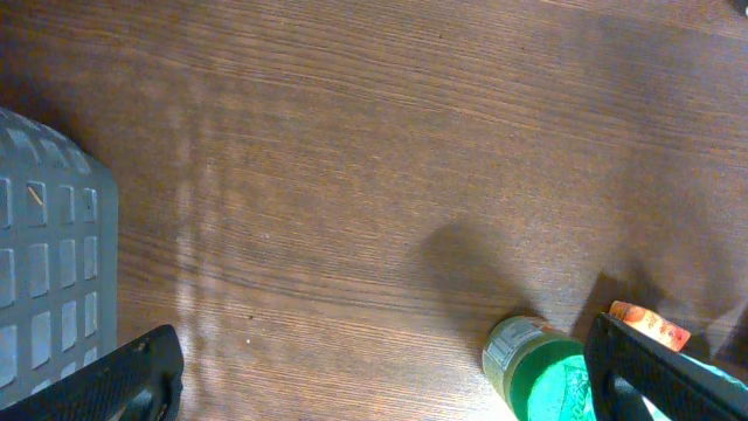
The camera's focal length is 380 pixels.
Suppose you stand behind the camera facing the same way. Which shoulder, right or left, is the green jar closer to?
right
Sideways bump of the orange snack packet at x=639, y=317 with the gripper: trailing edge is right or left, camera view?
left
